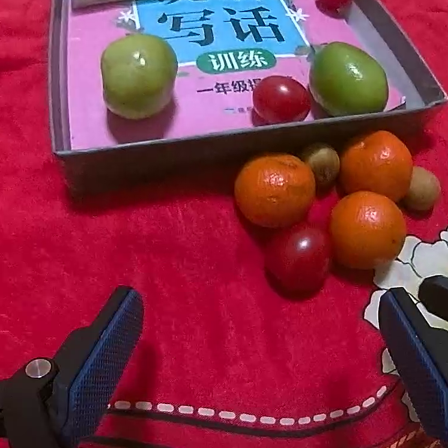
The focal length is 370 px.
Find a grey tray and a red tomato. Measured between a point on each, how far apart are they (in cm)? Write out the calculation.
Grey tray: pixel (247, 141), depth ~ 17.1 cm
Red tomato: pixel (298, 259), depth ~ 16.6 cm
Difference across the image ~ 5.9 cm
Depth difference = 17.1 - 16.6 = 0.5 cm
Distance = sqrt(difference across the image**2 + depth difference**2) = sqrt(5.9**2 + 0.5**2) = 5.9 cm
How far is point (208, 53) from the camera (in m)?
0.220
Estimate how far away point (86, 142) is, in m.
0.171
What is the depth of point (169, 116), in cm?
19.1
